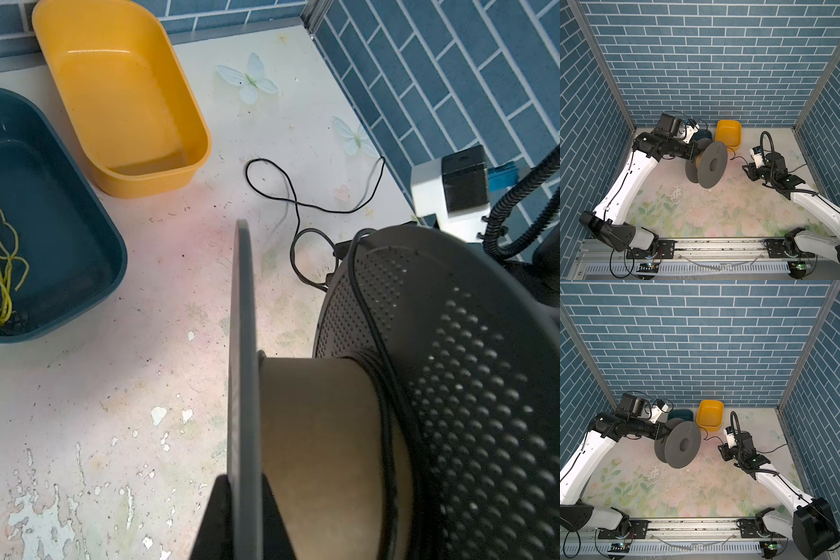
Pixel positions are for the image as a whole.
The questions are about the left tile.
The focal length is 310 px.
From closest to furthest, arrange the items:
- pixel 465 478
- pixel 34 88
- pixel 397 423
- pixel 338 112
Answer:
pixel 465 478
pixel 397 423
pixel 34 88
pixel 338 112

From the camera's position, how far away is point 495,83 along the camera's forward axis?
60.5 centimetres

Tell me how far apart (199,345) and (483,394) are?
0.362 m

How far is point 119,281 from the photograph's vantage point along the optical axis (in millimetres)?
317

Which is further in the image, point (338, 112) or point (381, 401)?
point (338, 112)

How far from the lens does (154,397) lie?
1.177ft

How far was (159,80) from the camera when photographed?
1.573 feet

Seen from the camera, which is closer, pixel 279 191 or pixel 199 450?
pixel 199 450

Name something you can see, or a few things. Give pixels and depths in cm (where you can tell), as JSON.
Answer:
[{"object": "thin black cable", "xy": [392, 437]}, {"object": "yellow tub", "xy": [55, 29], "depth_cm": 39.1}]

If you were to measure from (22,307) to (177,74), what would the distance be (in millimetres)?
352

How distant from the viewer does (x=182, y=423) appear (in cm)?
36.7

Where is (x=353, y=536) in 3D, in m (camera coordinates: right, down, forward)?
(0.022, 0.072, 0.092)

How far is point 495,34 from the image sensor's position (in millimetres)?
583

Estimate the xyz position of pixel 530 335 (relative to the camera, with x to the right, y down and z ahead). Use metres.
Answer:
(0.055, 0.012, 0.077)

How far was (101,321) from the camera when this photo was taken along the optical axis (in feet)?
1.160

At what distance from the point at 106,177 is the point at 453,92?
2.054 feet

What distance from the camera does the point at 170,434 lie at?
1.166 ft

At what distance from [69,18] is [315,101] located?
0.429m
